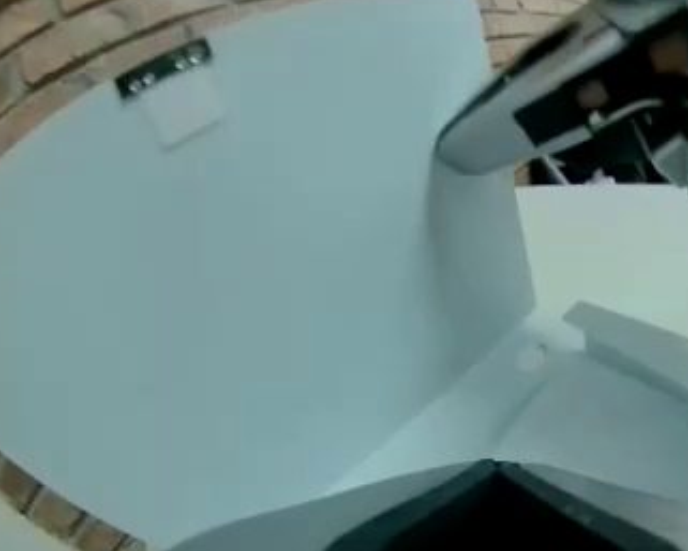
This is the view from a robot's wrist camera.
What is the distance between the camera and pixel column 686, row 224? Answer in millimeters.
238 millimeters.
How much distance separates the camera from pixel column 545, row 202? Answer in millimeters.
463 millimeters.
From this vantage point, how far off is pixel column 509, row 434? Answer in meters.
0.182 meters.
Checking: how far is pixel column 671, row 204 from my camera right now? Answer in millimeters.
280 millimeters.
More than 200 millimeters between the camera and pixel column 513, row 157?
No.
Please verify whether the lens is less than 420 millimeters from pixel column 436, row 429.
Yes.
